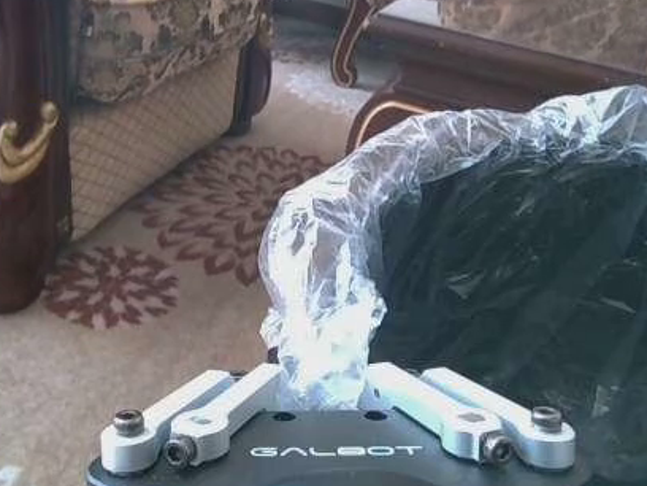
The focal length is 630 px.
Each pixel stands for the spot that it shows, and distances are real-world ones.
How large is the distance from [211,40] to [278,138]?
0.544 meters

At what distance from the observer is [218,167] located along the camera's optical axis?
1.396 metres

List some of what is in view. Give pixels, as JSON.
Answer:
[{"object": "trash bin", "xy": [565, 285]}]

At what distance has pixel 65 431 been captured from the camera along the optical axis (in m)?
0.749

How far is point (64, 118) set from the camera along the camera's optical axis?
2.704ft

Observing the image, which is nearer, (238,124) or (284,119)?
(238,124)

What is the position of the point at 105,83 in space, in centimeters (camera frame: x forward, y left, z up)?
(86.7, 31.2, 22.8)

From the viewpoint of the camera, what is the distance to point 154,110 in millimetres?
1084

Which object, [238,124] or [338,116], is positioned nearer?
[238,124]

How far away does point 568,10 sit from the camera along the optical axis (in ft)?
3.053

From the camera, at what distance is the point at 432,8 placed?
0.747 meters

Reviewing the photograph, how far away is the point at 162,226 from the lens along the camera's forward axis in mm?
1159

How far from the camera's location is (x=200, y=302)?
100.2 cm

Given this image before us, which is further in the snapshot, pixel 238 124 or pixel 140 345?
pixel 238 124

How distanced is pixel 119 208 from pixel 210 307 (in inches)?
12.83

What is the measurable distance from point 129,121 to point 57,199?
0.198m

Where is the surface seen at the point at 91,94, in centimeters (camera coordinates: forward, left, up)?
(87.3, 33.5, 21.4)

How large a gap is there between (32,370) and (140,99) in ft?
1.549
